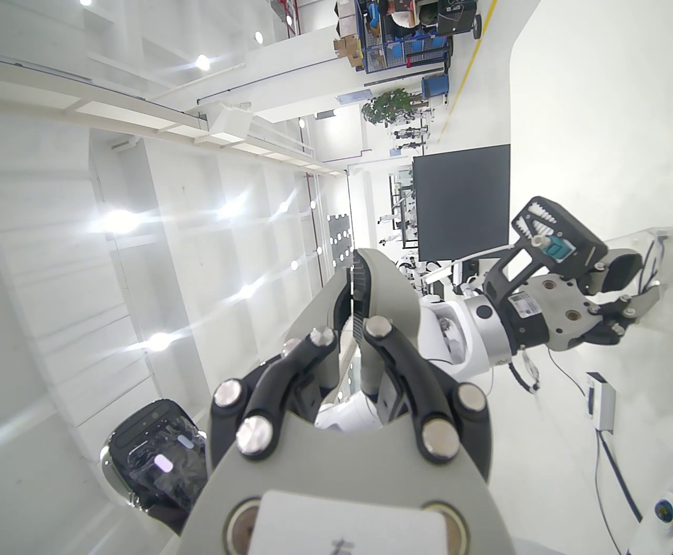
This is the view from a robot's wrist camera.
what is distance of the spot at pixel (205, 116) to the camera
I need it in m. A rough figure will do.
4.4 metres
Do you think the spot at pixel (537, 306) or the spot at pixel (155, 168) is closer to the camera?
the spot at pixel (537, 306)
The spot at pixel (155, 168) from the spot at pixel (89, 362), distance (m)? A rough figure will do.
2.8 metres
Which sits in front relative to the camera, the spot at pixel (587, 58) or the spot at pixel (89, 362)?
the spot at pixel (587, 58)
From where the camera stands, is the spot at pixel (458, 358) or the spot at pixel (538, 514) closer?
the spot at pixel (458, 358)
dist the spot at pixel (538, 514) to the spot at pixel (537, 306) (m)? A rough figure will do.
2.8 metres
